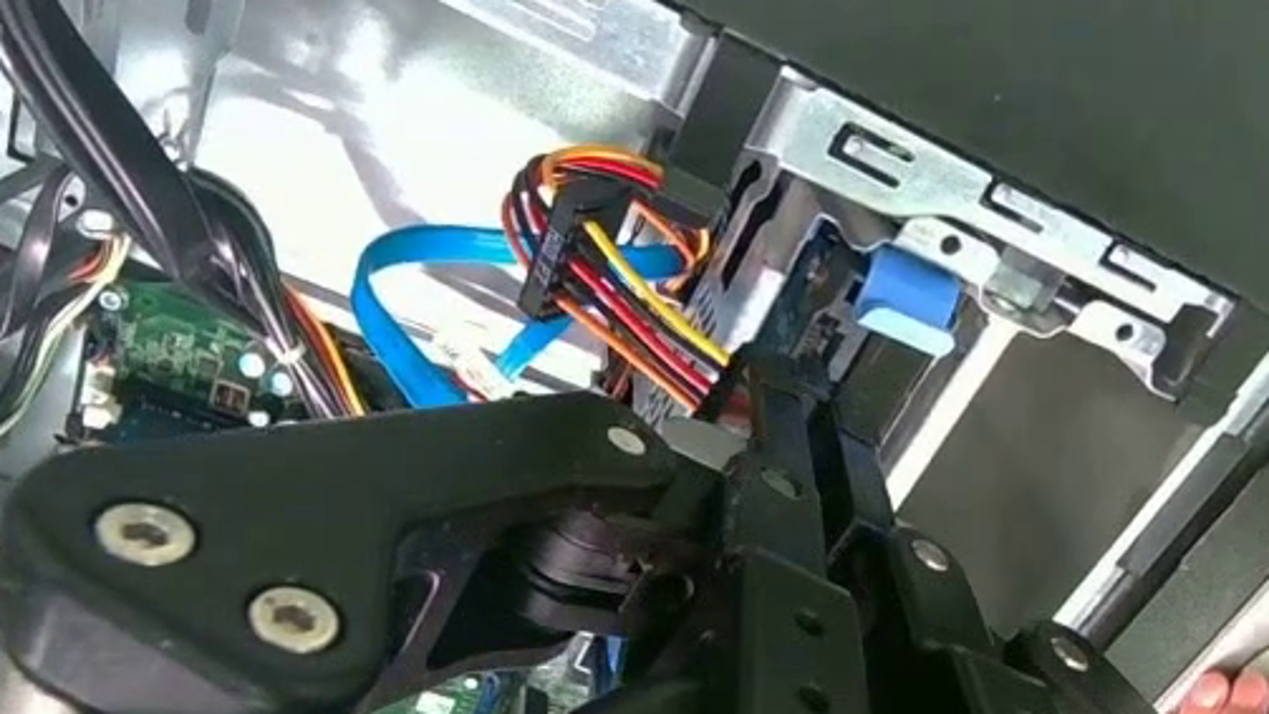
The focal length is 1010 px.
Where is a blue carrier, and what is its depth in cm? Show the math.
Pixel: (896, 296)
Opposite edges: (864, 281), (956, 317)
Span in the image = sqrt((956 - 864)^2 + (317 - 281)^2) = 99 px
Real span: about 1.7 cm
Depth = focal length * real span / span in the image = 1010 * 1.7 / 99 = 17.3 cm
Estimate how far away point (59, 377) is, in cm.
31.5
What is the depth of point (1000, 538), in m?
0.251
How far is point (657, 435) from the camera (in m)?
0.116
